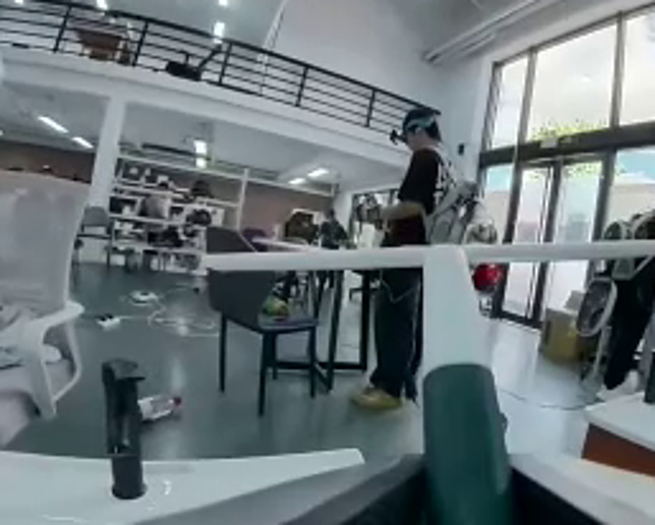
Pixel [409, 312] has a depth from the camera of one hundred eighty-seven centimetres.
The segment joining pixel [273, 307] and pixel [411, 350] has a length of seventy-two centimetres.
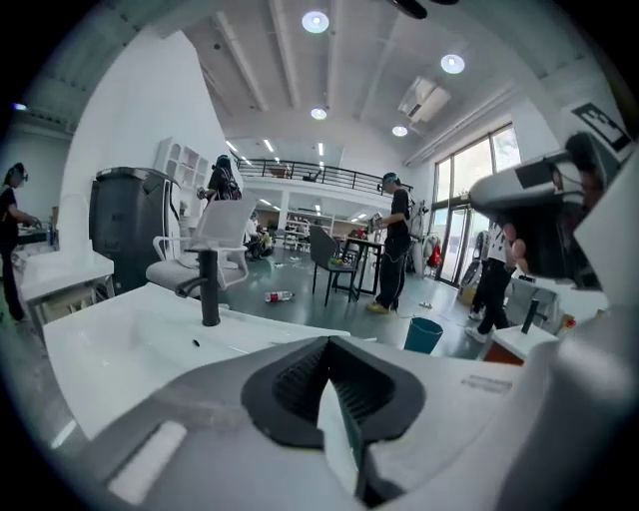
The black faucet at [210, 287] has a depth from the camera of twenty-eight centimetres.
The segment joining the black faucet at [210, 287] and pixel [452, 175] has a length of six hundred eleven centimetres.
